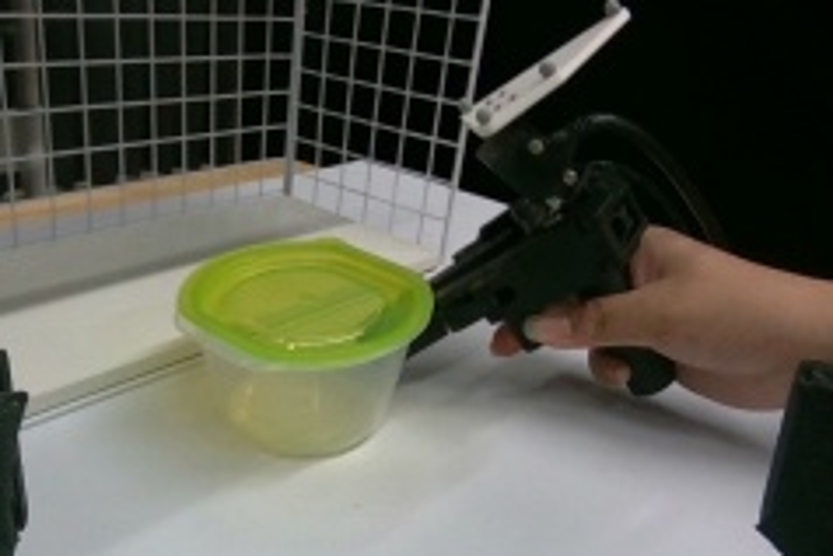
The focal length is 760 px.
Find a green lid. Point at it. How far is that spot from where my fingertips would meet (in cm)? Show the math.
Where the fingertips would meet: at (386, 407), depth ≈ 11.4 cm
Green lid: at (309, 305), depth ≈ 35.2 cm
Ahead = object depth - fingertip depth = 35.2 - 11.4 = 23.8 cm
Right of the fingertips ≈ -1.5 cm
Down from the fingertips ≈ -3.1 cm
Straight-line distance = √(ahead² + right² + down²) = √(23.8² + (-1.5)² + (-3.1)²) = 24.0 cm
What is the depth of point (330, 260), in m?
0.361
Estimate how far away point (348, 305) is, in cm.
35.0
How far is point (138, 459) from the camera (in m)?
0.317
